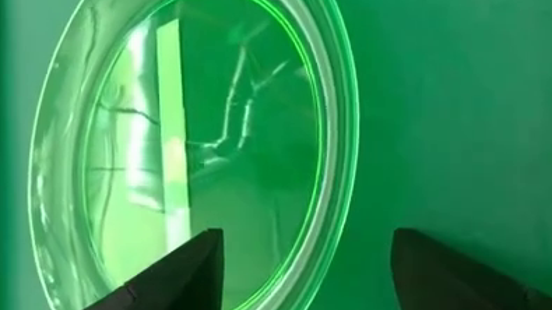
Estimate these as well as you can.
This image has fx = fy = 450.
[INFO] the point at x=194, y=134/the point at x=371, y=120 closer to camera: The point at x=371, y=120.
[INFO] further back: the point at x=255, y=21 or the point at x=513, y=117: The point at x=255, y=21.
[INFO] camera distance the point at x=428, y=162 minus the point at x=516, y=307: 0.038 metres.
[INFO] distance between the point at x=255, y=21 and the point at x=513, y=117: 0.081 metres.
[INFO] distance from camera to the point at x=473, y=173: 0.096 metres.
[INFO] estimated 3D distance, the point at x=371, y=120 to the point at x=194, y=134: 0.064 metres.
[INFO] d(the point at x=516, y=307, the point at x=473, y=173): 0.037 metres.
